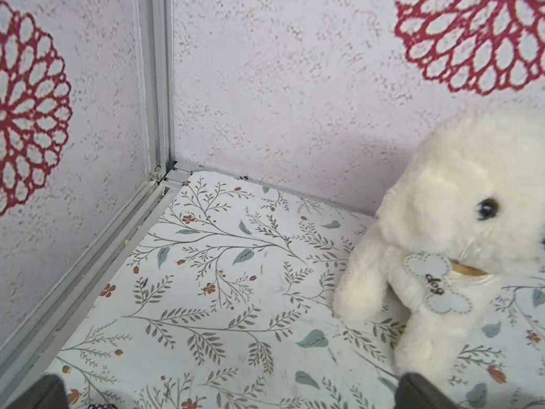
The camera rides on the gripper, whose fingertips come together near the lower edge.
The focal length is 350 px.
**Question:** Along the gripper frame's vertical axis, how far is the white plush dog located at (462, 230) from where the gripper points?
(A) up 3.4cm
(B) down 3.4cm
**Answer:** (B)

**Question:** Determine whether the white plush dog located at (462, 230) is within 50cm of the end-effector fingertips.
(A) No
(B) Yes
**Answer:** (B)

